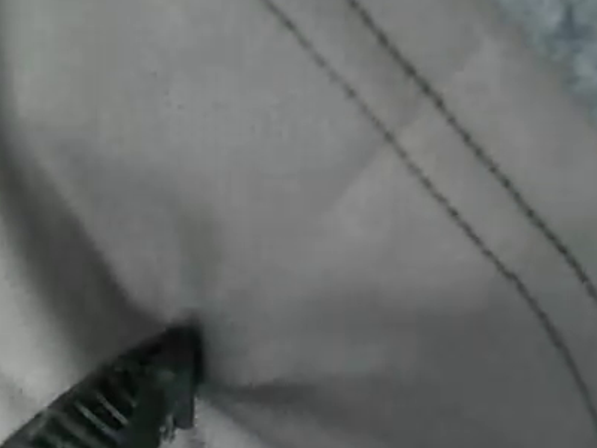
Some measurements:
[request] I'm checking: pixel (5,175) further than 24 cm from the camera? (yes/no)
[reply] No.
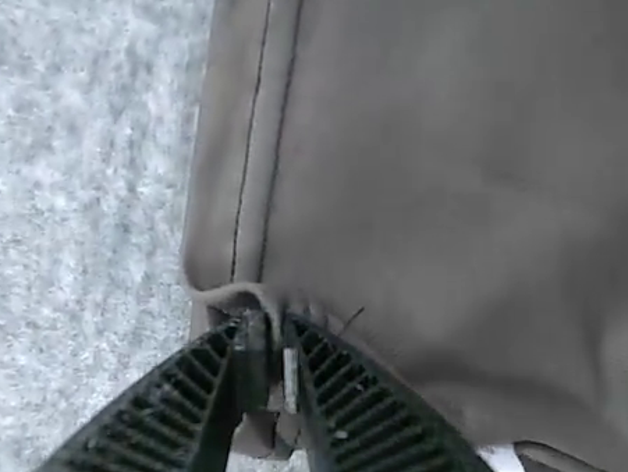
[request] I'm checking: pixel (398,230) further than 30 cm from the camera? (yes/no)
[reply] No.
